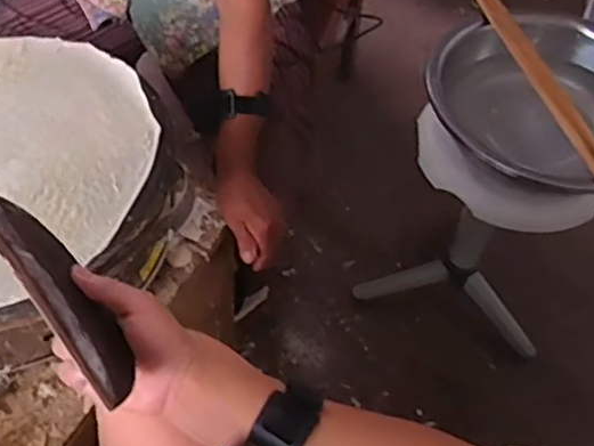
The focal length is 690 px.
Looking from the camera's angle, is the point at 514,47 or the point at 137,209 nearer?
the point at 137,209

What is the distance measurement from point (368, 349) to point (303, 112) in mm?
472

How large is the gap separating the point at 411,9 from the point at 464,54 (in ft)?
2.433

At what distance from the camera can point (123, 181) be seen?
675 mm

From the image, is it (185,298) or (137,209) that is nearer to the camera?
(137,209)

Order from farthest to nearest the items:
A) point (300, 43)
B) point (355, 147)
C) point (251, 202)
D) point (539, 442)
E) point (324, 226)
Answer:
1. point (355, 147)
2. point (324, 226)
3. point (539, 442)
4. point (300, 43)
5. point (251, 202)

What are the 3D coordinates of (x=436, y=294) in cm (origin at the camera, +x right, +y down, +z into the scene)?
(24.3, 12.6, 124.5)

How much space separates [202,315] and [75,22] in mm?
511

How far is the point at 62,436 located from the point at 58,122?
0.321 metres

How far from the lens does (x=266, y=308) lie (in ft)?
4.209

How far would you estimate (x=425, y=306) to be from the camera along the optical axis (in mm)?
1249

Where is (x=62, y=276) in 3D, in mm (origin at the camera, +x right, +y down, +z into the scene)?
(-162, 37, 464)

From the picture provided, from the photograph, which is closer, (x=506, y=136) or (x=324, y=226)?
(x=506, y=136)

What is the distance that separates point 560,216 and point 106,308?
2.142ft

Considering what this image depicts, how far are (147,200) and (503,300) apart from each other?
75.5cm

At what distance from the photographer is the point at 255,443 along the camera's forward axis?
45.9 cm

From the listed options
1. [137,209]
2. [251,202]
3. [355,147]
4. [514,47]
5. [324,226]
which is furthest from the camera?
[355,147]

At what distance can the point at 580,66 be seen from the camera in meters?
0.979

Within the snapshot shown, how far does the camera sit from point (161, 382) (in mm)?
473

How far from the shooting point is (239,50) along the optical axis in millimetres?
799

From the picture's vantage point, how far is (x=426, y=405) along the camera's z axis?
122.5 cm

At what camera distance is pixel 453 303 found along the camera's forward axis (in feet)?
4.066

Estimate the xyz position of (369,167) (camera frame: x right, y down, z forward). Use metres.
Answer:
(0.167, -0.130, 1.616)
